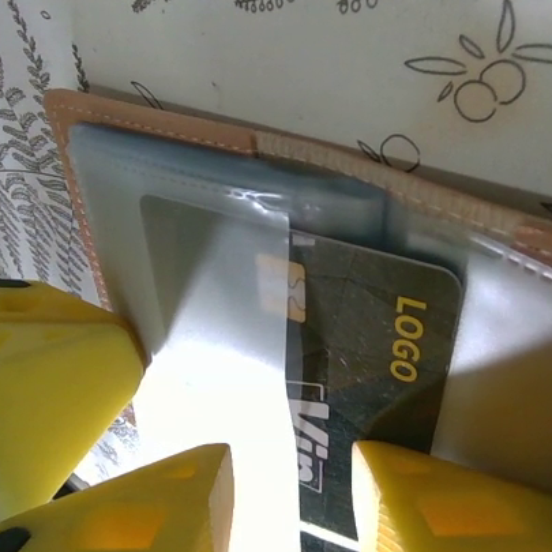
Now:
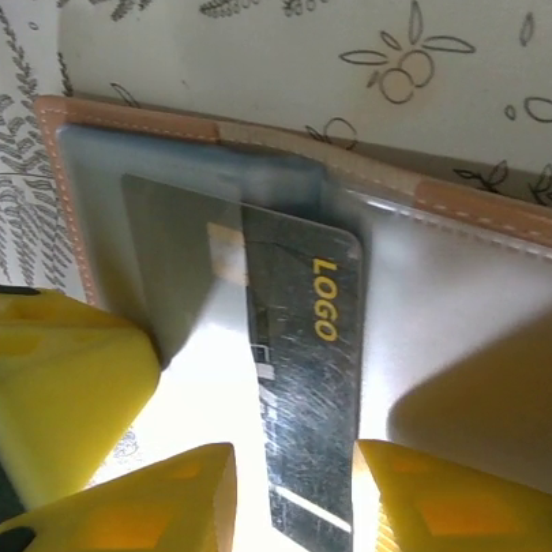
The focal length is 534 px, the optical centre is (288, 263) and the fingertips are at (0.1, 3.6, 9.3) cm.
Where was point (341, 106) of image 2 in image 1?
[403, 122]
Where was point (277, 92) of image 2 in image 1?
[325, 101]
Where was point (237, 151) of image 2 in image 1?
[277, 168]
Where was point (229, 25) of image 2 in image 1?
[270, 21]
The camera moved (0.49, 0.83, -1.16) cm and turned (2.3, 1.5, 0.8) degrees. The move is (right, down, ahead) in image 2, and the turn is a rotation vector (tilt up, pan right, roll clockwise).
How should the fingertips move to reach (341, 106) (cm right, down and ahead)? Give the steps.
Same point in image 1: (403, 122)
Lens distortion: small
Without the rotation = (403, 122) rotated by (-2.3, -1.5, -0.8) degrees = (386, 144)
Disparity in x = 386 - 341 = 45 px
Pixels from centre = 386 - 288 = 98 px
Depth = (focal length * move right - pixels from centre * move ahead) / disparity = (534 * 0.49 - 98 * (-1.16)) / 45 = (261.66 - (-113.68)) / 45 = 375.34 / 45 = 8.3 cm
Right of the camera = (x - centre x) * depth / focal length = (341 - 288) * 8.3 / 534 = 0.8 cm
Down from the camera = (y - centre y) * depth / focal length = (106 - 263) * 8.3 / 534 = -2.4 cm
From the fingertips = (right, down, depth) - fingertips = (0.8, -2.4, 8.3) - (0.1, 3.6, 9.3) = (0.7, -6.0, -1.0) cm
Between the fingers? no
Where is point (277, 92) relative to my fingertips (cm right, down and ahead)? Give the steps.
Same point in image 1: (325, 101)
Lens distortion: small
Without the rotation = (325, 101) rotated by (-2.3, -1.5, -0.8) degrees = (309, 124)
Disparity in x = 309 - 277 = 32 px
Pixels from centre = 309 - 288 = 21 px
Depth = (focal length * move right - pixels from centre * move ahead) / disparity = (534 * 0.49 - 21 * (-1.16)) / 32 = (261.66 - (-24.36)) / 32 = 286.02 / 32 = 8.9 cm
Right of the camera = (x - centre x) * depth / focal length = (277 - 288) * 8.9 / 534 = -0.2 cm
Down from the camera = (y - centre y) * depth / focal length = (92 - 263) * 8.9 / 534 = -2.9 cm
From the fingertips = (right, down, depth) - fingertips = (-0.2, -2.9, 8.9) - (0.1, 3.6, 9.3) = (-0.3, -6.5, -0.4) cm
Between the fingers? no
